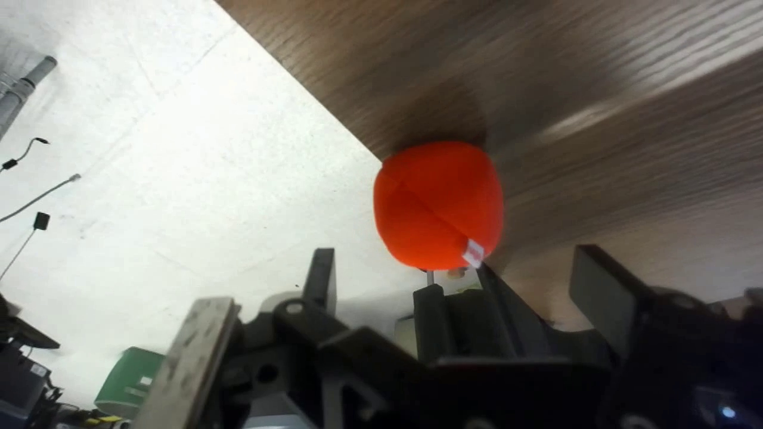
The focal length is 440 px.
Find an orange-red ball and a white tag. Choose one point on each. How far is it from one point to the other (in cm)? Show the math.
Orange-red ball: pixel (435, 202), depth ≈ 15.3 cm
White tag: pixel (474, 252), depth ≈ 15.7 cm
Gap in the image plane ≈ 2.3 cm
Depth gap = 15.7 - 15.3 = 0.4 cm
Straight-line distance = sqrt(gap in the image plane^2 + depth gap^2) = sqrt(2.3^2 + 0.4^2) = 2.3 cm
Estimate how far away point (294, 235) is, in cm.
148.0
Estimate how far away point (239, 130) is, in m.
1.15
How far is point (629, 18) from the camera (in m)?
0.14
